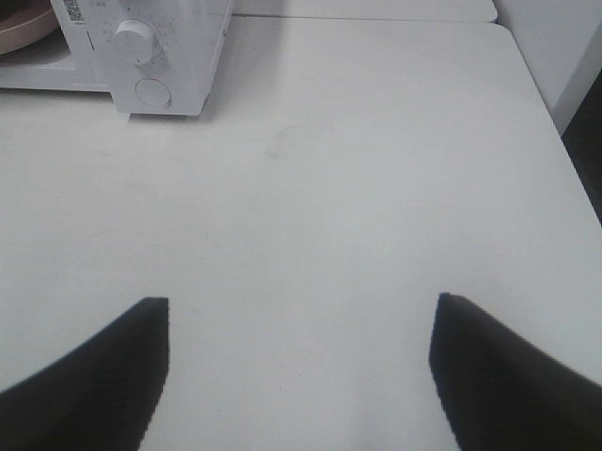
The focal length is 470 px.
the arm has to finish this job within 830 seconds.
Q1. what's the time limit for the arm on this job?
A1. the arm has 830 seconds to finish.

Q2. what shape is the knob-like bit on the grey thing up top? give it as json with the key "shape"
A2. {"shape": "round"}

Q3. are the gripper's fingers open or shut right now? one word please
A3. open

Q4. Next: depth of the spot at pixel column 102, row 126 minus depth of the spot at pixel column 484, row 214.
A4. Roughly 7.9 centimeters.

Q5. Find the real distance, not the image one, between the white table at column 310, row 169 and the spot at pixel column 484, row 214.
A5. Roughly 17.6 centimeters.

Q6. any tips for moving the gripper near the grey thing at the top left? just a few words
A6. go slowly, don't bump it

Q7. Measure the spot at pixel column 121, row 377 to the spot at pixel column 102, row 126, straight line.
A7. Roughly 49.5 centimeters.

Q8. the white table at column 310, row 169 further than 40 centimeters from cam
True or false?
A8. True.

